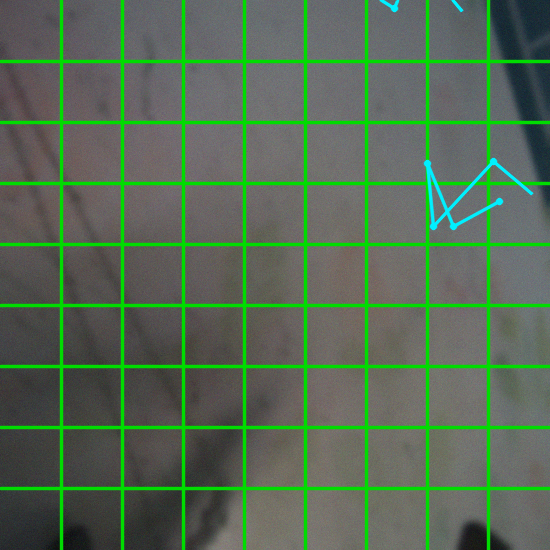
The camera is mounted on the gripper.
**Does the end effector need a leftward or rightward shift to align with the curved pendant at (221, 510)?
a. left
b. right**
a. left

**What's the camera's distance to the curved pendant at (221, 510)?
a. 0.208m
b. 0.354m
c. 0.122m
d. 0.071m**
c. 0.122m

